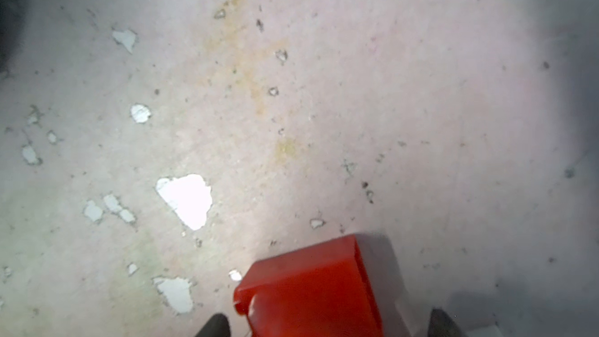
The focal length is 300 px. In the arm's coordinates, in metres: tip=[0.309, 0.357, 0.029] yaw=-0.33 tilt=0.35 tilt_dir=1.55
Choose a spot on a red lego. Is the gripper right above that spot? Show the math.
Red lego: at (311, 311)
Where the gripper would land: (318, 326)
Offset right in the image ≈ -0.002 m
Offset up in the image ≈ 0.007 m
Image right, in the arm's axes = (cos(yaw), sin(yaw)) = (cos(-0.33), sin(-0.33)) = (0.946, -0.324)
Image up, in the arm's axes = (-sin(yaw), cos(yaw)) = (0.324, 0.946)
Move = offset right × image right + offset up × image up = -0.002 × (0.946, -0.324) + 0.007 × (0.324, 0.946) = (0.000, 0.007) m
Target = tip + move = (0.309, 0.357) + (0.000, 0.007) = (0.309, 0.364) m
Length of the move = √(0.000² + 0.007²) = 0.007 m
Lined up (within 0.02 m)? 0.007 < 0.02, so yes
